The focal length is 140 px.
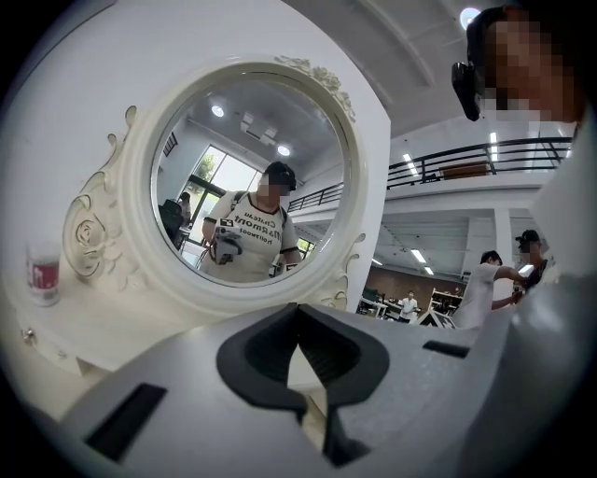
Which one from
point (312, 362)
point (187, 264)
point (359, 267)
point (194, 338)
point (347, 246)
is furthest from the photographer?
point (359, 267)

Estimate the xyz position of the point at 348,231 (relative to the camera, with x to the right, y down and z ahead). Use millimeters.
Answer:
(128, -12, 343)

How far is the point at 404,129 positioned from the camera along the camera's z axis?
8.313ft

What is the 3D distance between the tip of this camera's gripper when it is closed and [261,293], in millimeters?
164

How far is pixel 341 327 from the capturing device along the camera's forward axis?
0.07 m

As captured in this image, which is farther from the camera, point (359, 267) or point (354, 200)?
point (359, 267)

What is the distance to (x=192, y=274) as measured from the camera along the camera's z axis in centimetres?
19.8

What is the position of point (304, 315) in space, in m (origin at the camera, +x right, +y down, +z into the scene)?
(0.005, 0.057, 0.093)

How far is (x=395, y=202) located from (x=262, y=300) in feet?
9.23

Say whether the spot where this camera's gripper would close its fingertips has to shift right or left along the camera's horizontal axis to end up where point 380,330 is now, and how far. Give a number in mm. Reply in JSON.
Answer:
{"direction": "right", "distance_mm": 36}

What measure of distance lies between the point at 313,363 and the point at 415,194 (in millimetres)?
2760

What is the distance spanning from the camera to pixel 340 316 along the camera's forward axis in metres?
0.08

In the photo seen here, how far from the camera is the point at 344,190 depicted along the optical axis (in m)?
0.39

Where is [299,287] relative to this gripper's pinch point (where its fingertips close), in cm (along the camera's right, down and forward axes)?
(-0.4, 5.1, 16.7)

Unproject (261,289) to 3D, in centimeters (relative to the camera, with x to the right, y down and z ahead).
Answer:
(-6.8, 10.2, 25.2)

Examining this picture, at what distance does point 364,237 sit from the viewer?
37.6cm

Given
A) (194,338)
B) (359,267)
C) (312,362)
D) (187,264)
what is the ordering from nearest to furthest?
(194,338) < (312,362) < (187,264) < (359,267)

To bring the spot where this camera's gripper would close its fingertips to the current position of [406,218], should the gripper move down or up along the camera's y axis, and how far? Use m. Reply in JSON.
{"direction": "up", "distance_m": 0.378}

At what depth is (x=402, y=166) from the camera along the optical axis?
2483mm

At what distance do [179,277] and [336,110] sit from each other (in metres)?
0.56

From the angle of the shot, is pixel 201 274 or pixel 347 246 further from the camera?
pixel 347 246

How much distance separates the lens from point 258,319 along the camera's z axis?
7.7 cm

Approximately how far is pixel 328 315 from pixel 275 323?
0.114ft

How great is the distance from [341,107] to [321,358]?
0.54m

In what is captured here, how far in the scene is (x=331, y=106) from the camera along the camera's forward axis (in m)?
0.33

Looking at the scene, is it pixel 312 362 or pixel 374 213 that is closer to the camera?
pixel 312 362

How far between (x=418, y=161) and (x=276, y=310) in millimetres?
3528
